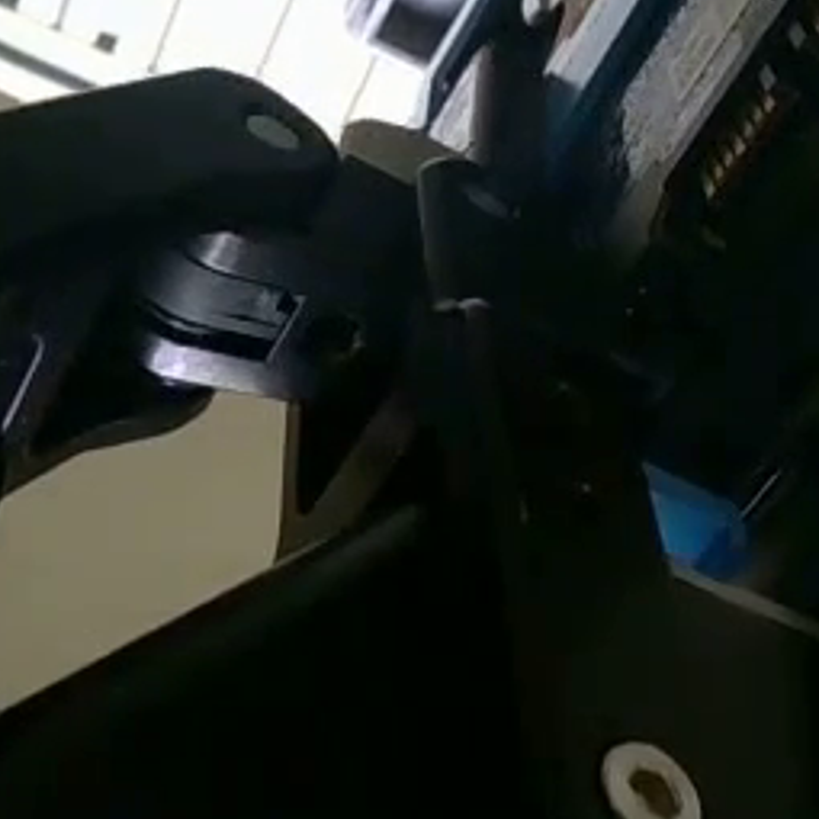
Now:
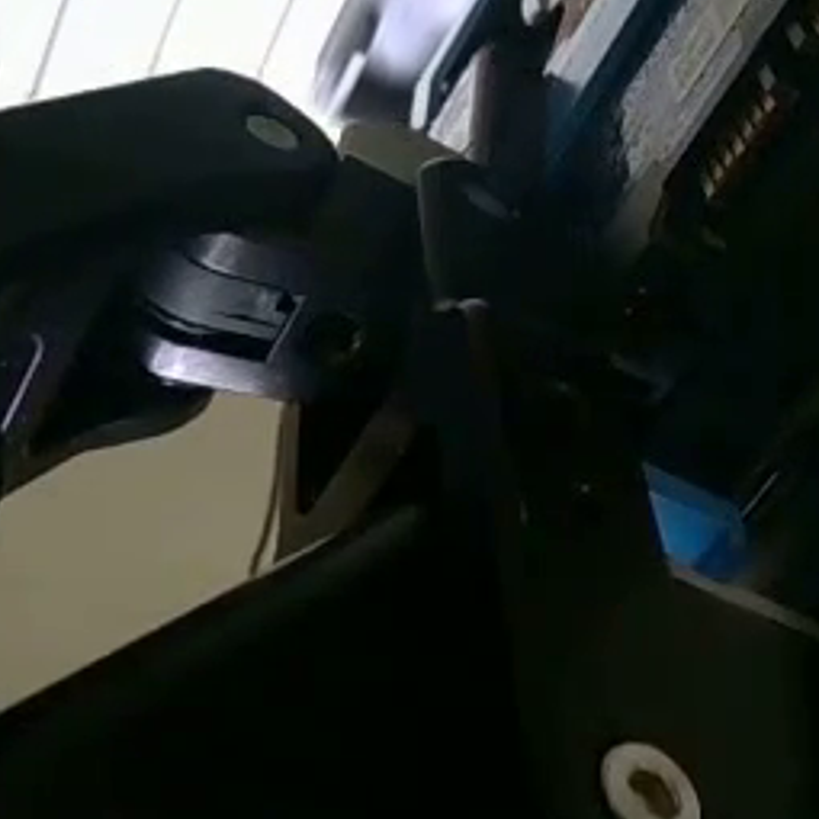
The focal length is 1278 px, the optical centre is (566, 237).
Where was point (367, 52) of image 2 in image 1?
out of view
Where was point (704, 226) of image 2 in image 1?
moved
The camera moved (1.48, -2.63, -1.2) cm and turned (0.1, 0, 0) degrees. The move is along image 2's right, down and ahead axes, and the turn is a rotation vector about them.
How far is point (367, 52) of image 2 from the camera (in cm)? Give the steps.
Match in image 1: out of view, so can't triangulate
Depth ≈ 50.5 cm
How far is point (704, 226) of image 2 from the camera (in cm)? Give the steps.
Match in image 1: it moved, so can't triangulate
Depth ≈ 11.4 cm
